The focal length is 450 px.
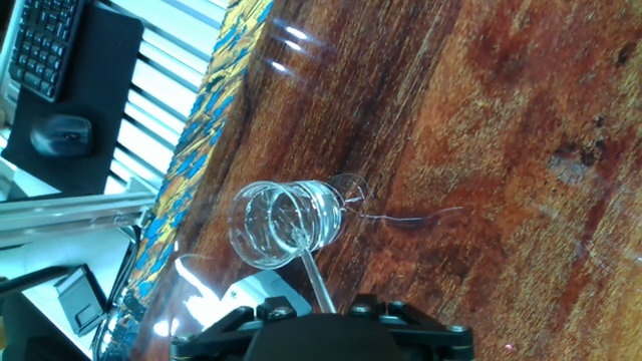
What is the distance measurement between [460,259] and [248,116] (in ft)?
0.926

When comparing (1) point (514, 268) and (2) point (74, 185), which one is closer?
(1) point (514, 268)

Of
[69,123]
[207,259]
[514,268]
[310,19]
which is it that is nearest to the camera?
[514,268]

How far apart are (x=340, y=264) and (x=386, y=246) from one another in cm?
5.7

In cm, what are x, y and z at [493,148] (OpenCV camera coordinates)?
(15.6, -3.5, 42.2)

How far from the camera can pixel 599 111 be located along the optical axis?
38.7 centimetres

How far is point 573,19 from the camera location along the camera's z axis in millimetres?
390

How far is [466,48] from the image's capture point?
0.427m

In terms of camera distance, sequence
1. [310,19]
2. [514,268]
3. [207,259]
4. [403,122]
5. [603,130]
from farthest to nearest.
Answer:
[207,259], [310,19], [403,122], [514,268], [603,130]

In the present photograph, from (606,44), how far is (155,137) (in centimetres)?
50.1

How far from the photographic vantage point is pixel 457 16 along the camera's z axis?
42.8cm

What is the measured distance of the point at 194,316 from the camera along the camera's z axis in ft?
1.887

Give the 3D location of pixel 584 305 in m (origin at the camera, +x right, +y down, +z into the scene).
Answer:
(0.228, 0.104, 0.399)

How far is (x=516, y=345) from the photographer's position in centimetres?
42.4

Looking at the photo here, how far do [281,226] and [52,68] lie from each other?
1.435 feet

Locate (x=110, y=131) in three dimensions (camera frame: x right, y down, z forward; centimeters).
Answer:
(-29.0, -7.4, 61.6)

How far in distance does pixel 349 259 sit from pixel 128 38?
405 millimetres

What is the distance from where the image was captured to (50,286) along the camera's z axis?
66.6 cm

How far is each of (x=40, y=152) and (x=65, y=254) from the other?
14.7cm

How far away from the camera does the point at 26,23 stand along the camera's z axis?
64.8 cm

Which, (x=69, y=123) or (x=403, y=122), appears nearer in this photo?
(x=403, y=122)

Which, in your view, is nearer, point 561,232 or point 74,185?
point 561,232

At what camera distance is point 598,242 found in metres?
0.393
